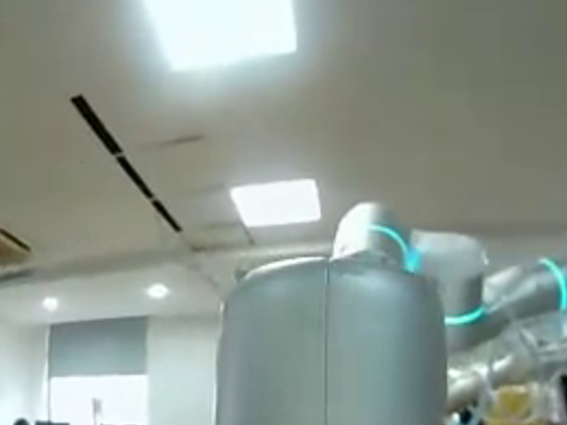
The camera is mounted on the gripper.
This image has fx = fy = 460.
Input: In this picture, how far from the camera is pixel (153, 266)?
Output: The camera is 4244 millimeters from pixel (153, 266).
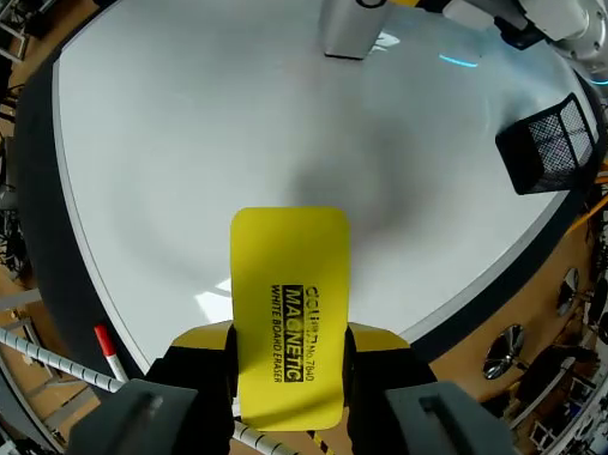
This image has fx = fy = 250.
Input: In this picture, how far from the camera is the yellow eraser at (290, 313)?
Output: The camera is 93 millimeters from the yellow eraser at (290, 313).
